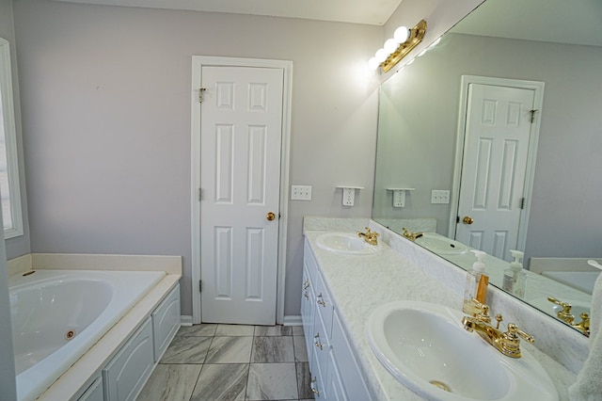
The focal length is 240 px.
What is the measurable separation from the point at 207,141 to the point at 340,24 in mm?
1367

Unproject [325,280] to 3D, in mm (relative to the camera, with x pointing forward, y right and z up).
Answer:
(1168, 119, -380)

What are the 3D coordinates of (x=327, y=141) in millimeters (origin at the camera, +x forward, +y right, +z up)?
(1973, 216, 474)

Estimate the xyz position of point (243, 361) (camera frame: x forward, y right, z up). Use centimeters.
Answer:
(168, -40, -111)

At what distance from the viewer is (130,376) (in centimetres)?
133

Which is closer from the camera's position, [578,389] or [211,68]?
[578,389]

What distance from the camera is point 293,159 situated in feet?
6.45

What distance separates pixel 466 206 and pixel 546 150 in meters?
0.37

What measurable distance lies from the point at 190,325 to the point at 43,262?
1252 mm

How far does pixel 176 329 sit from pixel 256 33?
2.40 m

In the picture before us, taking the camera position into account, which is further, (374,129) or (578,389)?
(374,129)

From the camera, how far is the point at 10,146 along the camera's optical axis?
70.2 inches

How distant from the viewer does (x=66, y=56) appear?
182 centimetres

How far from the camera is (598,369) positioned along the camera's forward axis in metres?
0.48

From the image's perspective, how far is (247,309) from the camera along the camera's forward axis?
2072 millimetres

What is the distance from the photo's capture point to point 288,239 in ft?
6.66

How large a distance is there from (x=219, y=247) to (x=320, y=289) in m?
1.05

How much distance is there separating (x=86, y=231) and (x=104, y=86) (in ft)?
3.75

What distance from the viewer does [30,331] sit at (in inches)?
61.7

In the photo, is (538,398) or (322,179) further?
(322,179)

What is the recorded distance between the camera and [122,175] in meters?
1.93
